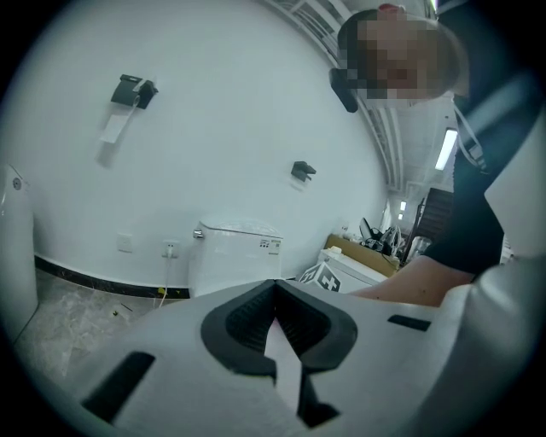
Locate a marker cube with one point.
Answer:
(328,276)

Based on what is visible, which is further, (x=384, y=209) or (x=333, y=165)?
(x=384, y=209)

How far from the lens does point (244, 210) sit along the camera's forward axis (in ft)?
2.597

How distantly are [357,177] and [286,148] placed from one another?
57.15 inches

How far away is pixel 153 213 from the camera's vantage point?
1.641 ft

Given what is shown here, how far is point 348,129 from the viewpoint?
1.286 meters

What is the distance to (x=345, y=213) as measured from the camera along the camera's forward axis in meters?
1.689

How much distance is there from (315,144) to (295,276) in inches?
52.29

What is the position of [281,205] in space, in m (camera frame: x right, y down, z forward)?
(0.059, -0.093, 0.955)

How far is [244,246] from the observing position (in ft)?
1.654

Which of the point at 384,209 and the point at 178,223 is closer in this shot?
the point at 178,223

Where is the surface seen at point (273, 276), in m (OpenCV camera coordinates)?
(0.001, 0.290, 0.607)

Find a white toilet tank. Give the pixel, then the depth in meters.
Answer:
(235,255), 0.481 meters

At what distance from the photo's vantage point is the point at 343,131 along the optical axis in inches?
48.32

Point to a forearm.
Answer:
[409, 280]

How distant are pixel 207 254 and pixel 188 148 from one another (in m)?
0.520

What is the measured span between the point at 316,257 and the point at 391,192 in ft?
13.695

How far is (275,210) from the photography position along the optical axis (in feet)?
3.063

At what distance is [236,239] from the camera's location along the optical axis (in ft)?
1.570

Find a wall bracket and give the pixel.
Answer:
[127,90]
